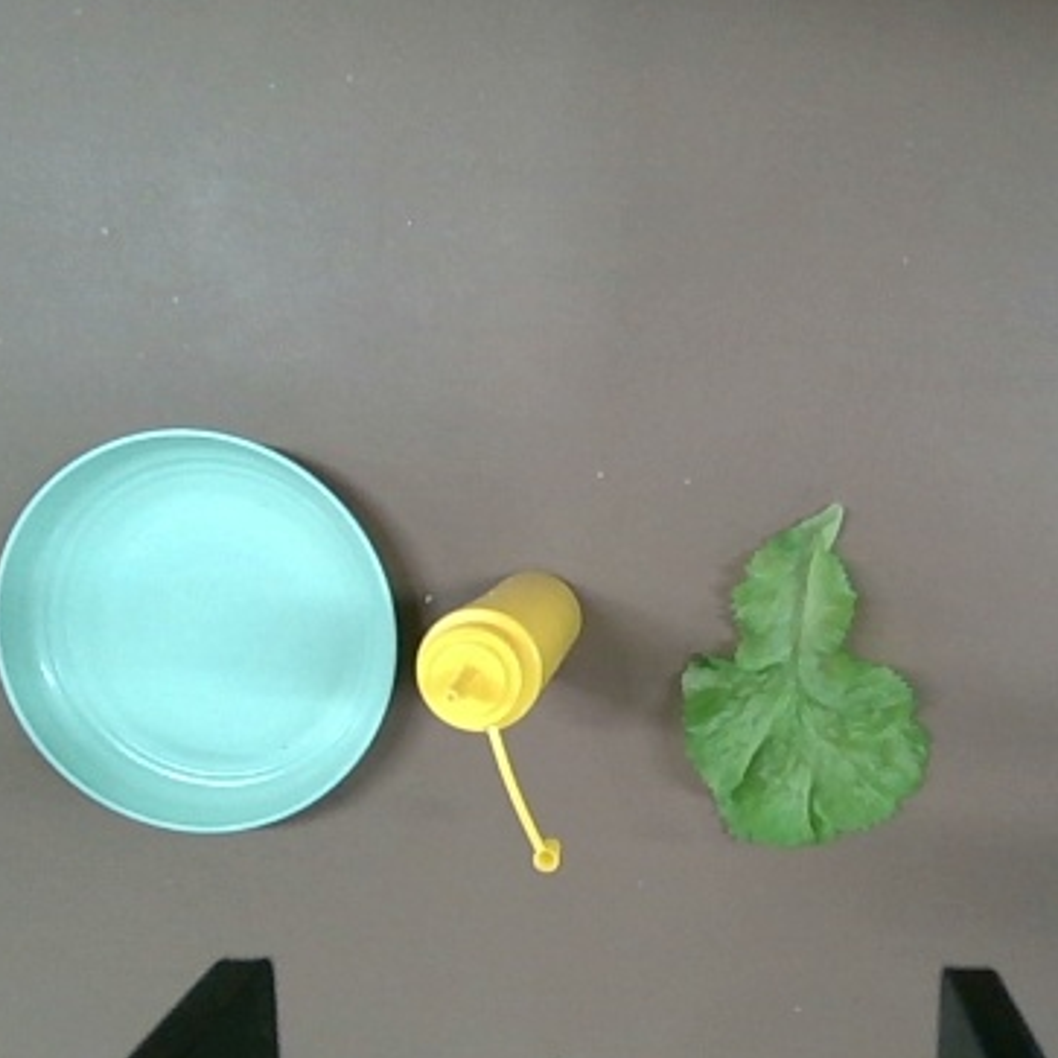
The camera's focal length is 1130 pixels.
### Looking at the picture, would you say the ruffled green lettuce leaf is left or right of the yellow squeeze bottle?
Right

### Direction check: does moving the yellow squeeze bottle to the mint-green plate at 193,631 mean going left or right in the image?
Left

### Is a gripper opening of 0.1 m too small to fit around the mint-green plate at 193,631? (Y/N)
Y

